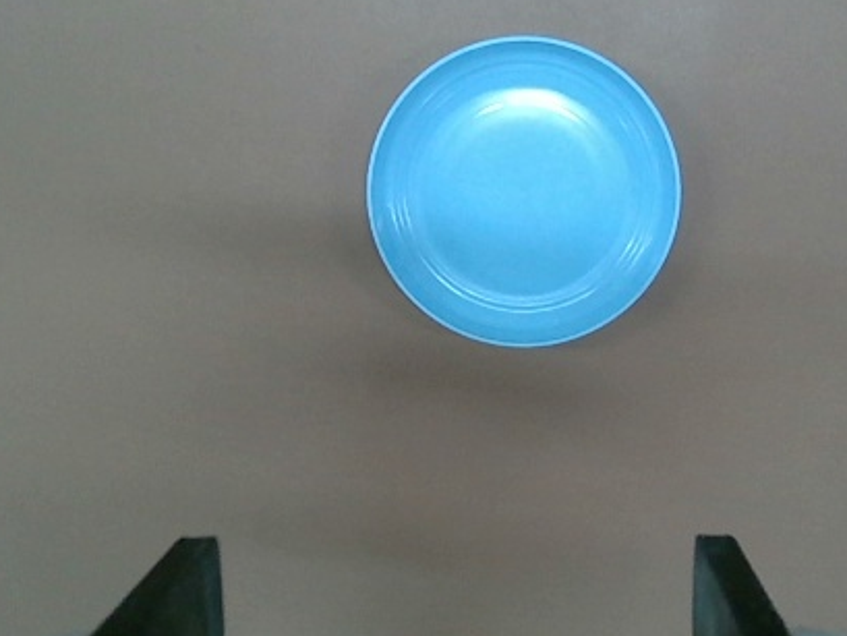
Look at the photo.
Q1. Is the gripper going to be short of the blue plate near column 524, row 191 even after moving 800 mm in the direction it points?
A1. No

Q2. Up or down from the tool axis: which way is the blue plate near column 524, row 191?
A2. Up

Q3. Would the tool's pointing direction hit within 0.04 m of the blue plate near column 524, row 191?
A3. No

